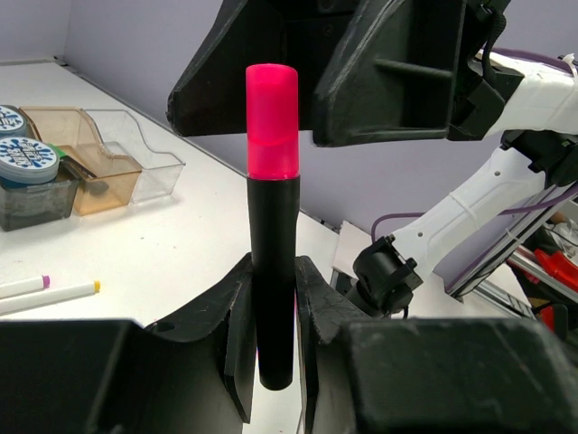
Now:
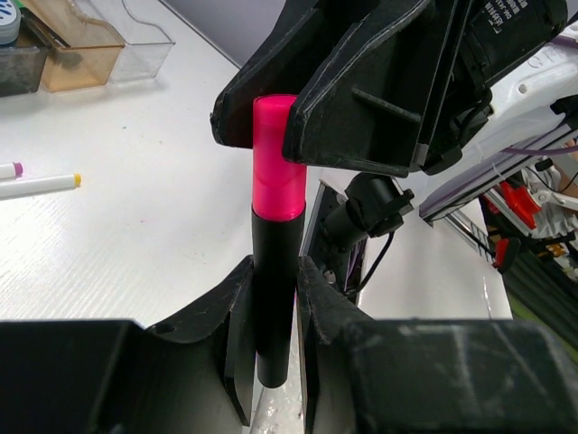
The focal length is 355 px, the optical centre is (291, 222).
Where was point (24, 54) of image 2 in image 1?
[59, 187]
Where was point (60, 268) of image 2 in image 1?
hidden
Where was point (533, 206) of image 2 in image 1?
[575, 270]
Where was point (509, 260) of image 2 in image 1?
[562, 330]
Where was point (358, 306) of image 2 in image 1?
hidden
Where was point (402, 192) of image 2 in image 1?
[404, 261]
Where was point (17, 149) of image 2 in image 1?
[47, 265]
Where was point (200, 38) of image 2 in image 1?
[212, 159]
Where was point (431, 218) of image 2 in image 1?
[458, 293]
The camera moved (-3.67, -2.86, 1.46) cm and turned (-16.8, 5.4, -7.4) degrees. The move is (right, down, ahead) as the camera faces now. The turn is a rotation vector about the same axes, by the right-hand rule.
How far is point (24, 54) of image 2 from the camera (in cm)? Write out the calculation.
In image 1: (59, 187)
Lens distortion: small
Without the rotation = (59, 187) rotated by (16.8, -5.4, 7.4) degrees = (-3, 30)
Disparity in x = -3 - 24 = -27 px
Pixels from centre = -3 - 291 = -294 px
Depth = (focal length * move right - pixels from centre * move ahead) / disparity = (355 * (-3.67) - (-294) * 1.46) / (-27) = (-1302.85 - (-429.24)) / (-27) = -873.61 / (-27) = 32.4 cm
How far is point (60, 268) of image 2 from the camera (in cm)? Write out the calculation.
In image 1: hidden, so can't triangulate
Estimated depth: about 30.6 cm
